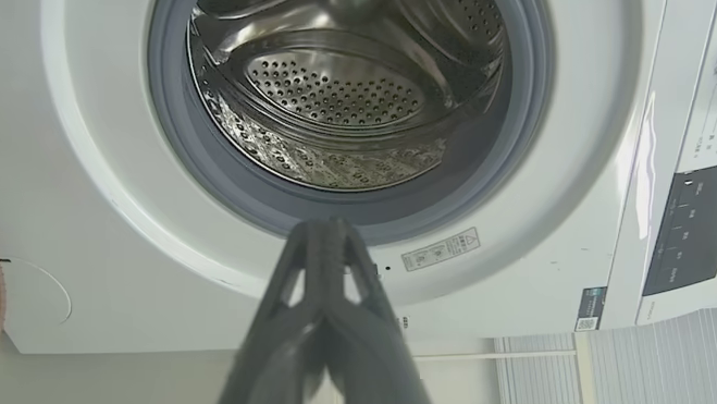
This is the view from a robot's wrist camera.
The range from the camera to the point at <668, 167> is 484 millimetres.
Between the point at <655, 265> and the point at <31, 38>, the one that comes first in depth is the point at <31, 38>.
Along the camera's viewing axis, the point at <462, 308> is 583 millimetres out.
